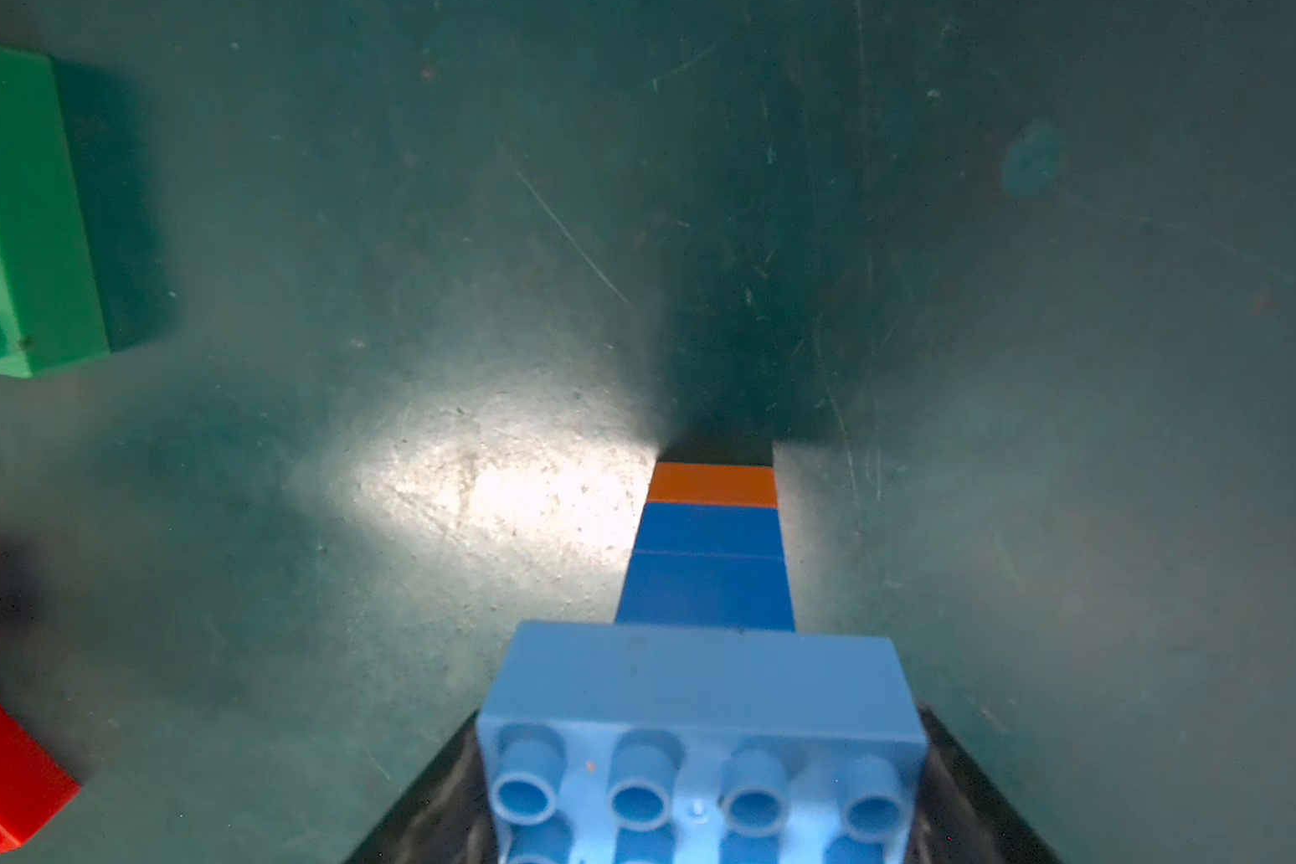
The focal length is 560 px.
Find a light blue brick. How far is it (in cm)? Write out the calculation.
Position in the image: (629, 696)
Endpoints: (484, 756), (916, 781)
Apparent span = √((916 − 484)² + (781 − 756)²) = 433 px
Actual span ≈ 5.9 cm
Distance from the camera = focal length × actual span / apparent span = 560 × 5.9 / 433 = 7.6 cm
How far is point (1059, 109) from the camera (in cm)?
12.0
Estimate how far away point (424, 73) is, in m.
0.12
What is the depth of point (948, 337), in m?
0.14
